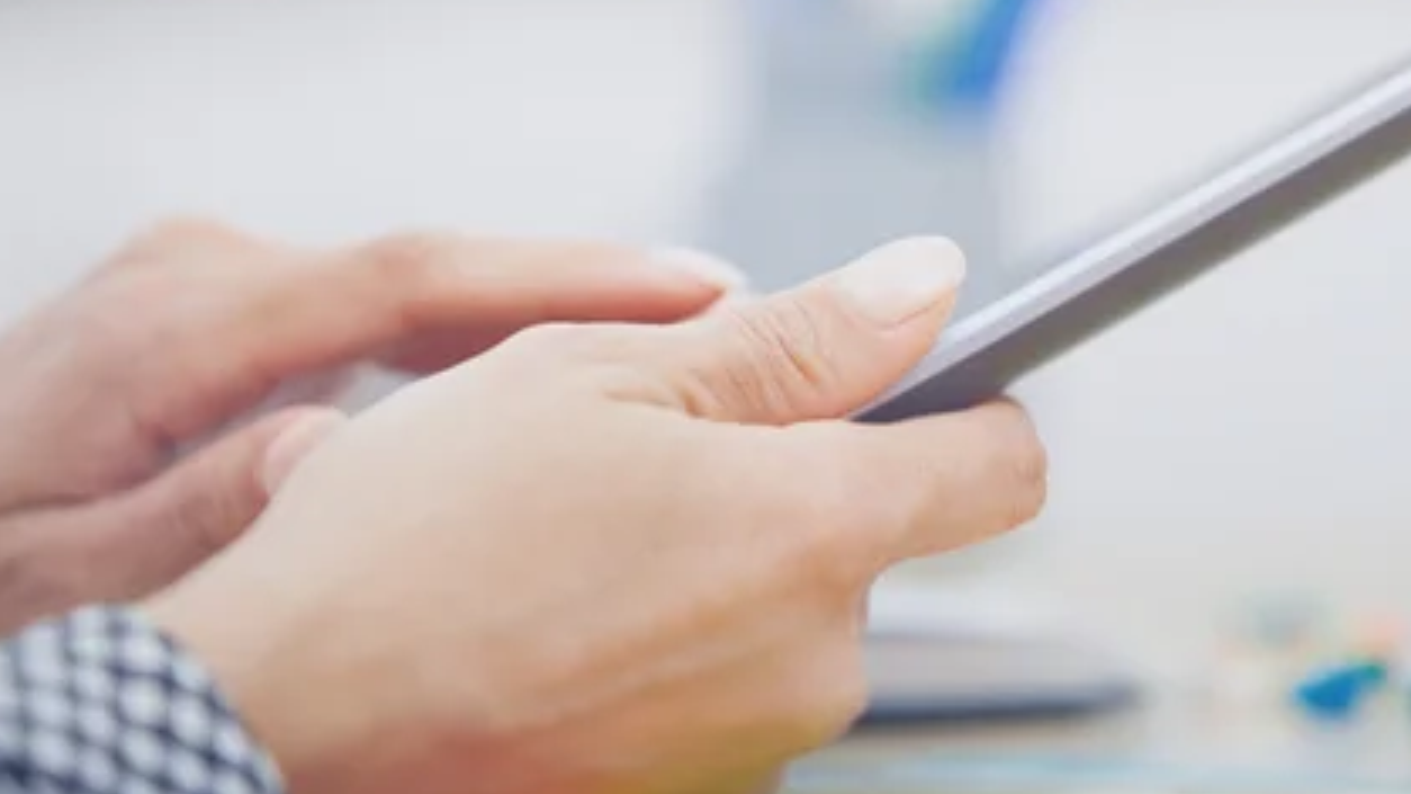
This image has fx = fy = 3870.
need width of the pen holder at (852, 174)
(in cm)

7.0 centimeters or so.

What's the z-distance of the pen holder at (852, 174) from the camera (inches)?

Close to 39.2 inches.

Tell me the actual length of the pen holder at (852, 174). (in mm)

144 millimeters or so.

